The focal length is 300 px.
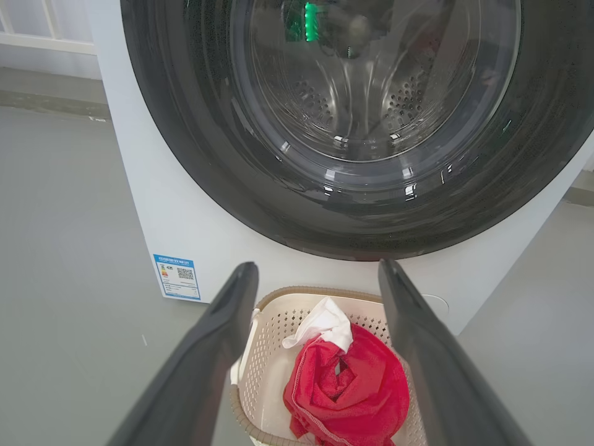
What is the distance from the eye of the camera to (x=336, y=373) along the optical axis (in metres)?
0.44

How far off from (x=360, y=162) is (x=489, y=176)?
0.17 meters

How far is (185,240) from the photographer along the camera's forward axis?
1.618ft

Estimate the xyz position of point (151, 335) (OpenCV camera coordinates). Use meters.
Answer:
(-0.241, 0.188, 0.513)

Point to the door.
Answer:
[378,123]

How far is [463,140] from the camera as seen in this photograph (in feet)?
1.21

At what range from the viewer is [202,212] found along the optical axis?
1.497 feet

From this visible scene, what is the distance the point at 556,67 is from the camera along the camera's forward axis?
0.944 feet

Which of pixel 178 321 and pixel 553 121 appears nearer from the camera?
pixel 553 121

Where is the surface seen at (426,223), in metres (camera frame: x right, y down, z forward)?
(0.184, 0.001, 0.409)

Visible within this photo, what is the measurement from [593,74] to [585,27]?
47 millimetres

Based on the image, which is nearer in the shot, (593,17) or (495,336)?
(593,17)

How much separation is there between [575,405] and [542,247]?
1.852ft

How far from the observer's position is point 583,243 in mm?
958

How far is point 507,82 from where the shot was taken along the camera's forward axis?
31.7 cm

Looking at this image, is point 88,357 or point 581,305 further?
point 581,305

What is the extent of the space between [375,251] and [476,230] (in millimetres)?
142

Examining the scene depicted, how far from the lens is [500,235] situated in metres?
0.40
